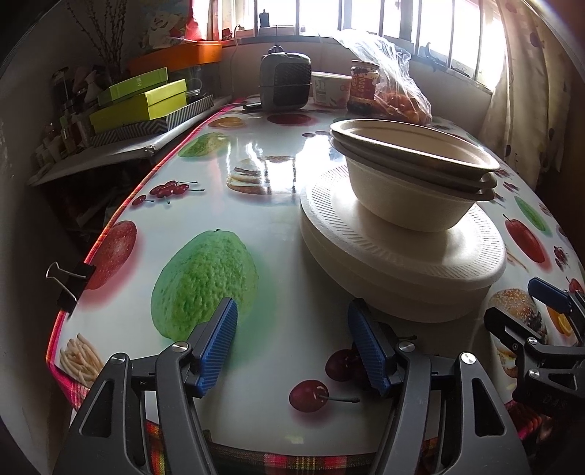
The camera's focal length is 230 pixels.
<question>Tell me how far it is between the tub at [329, 91] and the small grey heater at [285, 84].</question>
<answer>approx. 5.5 in</answer>
<question>From the jar at [363, 85], how far is the point at [338, 289]?</question>
<answer>approx. 19.0 in</answer>
<question>Would the tub at [329, 91] be farther from the viewpoint than the small grey heater at [285, 84]? Answer yes or no.</question>
<answer>yes</answer>
<question>I want to know how far the jar at [363, 85] is from the camera.</question>
<answer>approx. 15.4 in</answer>
<question>How far off is the point at [398, 220] from the point at [327, 214]?</question>
<answer>approx. 1.9 in</answer>
<question>how far away is the point at [338, 289] from the camera in this shot</question>
<answer>approx. 5.4 in</answer>
<question>How far do you reckon the point at [298, 63] is from the point at [171, 373]?</question>
<answer>approx. 19.7 in</answer>
